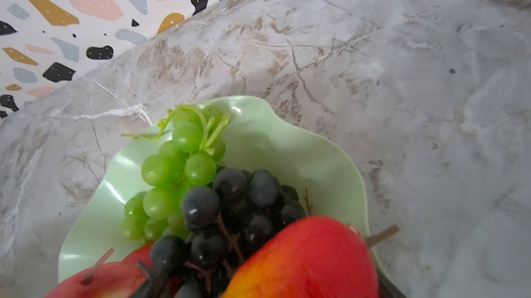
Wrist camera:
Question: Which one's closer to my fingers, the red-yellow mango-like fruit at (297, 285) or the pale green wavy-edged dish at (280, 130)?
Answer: red-yellow mango-like fruit

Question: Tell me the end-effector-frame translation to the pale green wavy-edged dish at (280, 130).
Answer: right 0.7 cm; up 3.6 cm; forward 6.5 cm

